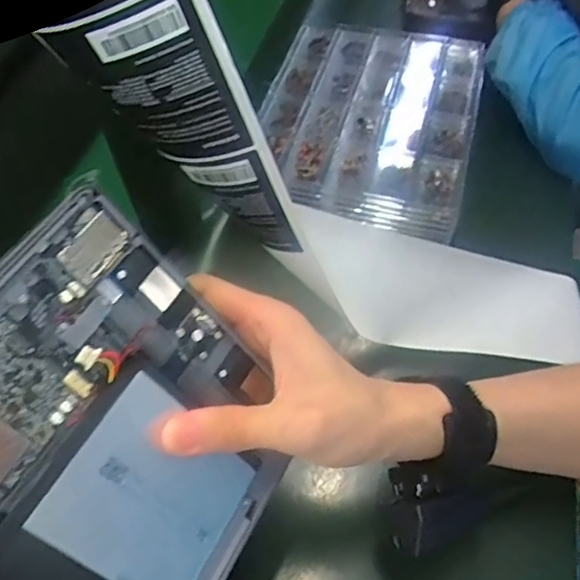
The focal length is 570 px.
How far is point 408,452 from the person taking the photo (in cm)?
30.9

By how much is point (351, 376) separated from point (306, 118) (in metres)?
0.348

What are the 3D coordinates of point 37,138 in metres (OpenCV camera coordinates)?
(-0.346, -0.207, 0.779)

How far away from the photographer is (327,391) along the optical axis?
0.272m

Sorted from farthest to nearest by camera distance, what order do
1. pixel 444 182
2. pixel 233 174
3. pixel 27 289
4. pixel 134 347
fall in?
pixel 444 182 → pixel 233 174 → pixel 134 347 → pixel 27 289

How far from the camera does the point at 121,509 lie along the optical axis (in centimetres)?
23.4

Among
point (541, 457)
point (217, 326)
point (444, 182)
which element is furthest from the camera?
point (444, 182)

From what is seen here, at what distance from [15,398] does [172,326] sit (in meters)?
0.070

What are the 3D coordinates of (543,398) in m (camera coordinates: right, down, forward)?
(0.156, 0.067, 0.350)

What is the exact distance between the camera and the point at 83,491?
8.81 inches

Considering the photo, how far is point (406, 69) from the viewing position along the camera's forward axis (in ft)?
1.930

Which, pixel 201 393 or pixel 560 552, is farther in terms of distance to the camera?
pixel 560 552

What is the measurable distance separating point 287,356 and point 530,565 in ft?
0.850

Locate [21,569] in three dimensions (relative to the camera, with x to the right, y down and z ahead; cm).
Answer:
(-9.8, 10.2, 20.7)

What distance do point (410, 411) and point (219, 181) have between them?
0.522ft

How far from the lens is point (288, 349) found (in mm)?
279

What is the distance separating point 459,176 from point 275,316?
0.984 ft

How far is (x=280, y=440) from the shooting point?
251mm

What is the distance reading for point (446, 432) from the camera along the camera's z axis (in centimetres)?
30.9

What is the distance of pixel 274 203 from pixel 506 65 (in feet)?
1.323

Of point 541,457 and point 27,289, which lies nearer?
point 27,289

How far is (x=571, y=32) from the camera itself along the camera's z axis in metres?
0.542

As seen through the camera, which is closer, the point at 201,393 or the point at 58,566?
the point at 58,566
